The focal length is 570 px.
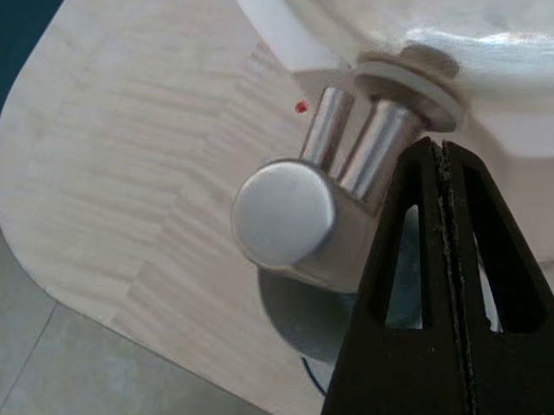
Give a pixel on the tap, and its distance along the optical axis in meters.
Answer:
(286, 214), 0.122 meters

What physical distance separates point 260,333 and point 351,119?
279 millimetres

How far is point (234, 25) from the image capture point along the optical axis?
1.508ft

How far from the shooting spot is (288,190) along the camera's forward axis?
0.123m

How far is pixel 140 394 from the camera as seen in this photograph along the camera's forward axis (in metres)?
1.220

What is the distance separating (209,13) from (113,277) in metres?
0.220

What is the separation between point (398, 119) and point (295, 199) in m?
0.032

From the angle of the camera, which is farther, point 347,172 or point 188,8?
point 188,8

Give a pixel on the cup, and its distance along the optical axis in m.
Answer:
(295,323), 0.223 m

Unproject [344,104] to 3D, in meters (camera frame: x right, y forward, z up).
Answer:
(0.017, 0.136, 0.025)

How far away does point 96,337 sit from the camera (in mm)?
1288

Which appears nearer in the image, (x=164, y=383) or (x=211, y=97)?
(x=211, y=97)

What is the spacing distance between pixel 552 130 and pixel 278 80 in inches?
12.43

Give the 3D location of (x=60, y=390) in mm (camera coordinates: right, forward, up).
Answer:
(-437, 1289, -378)

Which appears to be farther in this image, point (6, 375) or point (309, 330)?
point (6, 375)

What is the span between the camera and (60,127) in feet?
1.604

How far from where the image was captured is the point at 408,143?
0.432 feet

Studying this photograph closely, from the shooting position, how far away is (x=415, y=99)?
0.129m

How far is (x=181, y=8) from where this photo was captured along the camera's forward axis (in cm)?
48.1
